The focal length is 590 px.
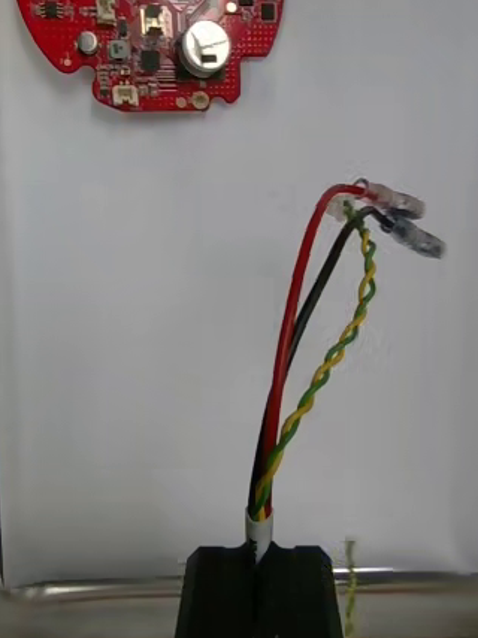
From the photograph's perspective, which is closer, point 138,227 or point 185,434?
point 138,227

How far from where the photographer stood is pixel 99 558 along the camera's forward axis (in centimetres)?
25.4

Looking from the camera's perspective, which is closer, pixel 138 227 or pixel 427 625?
pixel 138 227

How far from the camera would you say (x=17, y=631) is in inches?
9.43

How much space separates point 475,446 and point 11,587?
20.1 cm

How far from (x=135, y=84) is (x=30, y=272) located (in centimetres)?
8.0

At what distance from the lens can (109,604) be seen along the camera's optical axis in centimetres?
25.1

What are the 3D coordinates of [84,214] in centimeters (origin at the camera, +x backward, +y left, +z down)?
(-21.8, 5.7, -3.9)

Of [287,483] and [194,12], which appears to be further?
[287,483]

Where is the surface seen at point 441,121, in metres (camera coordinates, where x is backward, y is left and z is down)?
(-0.213, -0.076, -0.074)

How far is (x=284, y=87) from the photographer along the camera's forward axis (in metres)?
0.208

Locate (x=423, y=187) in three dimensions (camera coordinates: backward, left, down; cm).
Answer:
(-21.9, -7.0, -5.0)

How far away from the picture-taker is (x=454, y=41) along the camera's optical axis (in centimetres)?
20.5

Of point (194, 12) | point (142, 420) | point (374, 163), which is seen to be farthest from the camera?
point (142, 420)

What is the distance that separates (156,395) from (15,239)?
0.079 m

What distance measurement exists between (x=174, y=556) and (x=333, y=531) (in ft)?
0.223

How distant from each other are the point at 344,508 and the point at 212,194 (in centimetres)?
14.1

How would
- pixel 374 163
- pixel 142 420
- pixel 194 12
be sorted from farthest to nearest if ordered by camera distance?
pixel 142 420, pixel 374 163, pixel 194 12

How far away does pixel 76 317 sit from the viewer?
228 mm

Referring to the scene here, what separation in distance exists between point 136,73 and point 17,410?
0.136m

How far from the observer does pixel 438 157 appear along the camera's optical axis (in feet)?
0.709

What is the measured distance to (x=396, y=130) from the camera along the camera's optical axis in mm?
213

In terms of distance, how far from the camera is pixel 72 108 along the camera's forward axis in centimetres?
20.8
